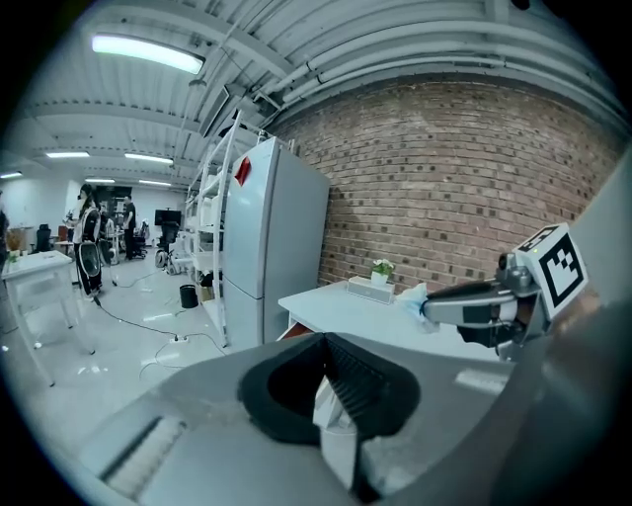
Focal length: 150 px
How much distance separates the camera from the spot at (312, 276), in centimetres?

108.5 cm

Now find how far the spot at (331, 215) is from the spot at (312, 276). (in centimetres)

48.3 cm

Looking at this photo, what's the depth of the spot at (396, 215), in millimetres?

841 mm

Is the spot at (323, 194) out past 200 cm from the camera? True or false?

false

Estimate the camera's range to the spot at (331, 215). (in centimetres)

112.4 cm

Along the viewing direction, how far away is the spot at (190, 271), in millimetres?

1679 mm

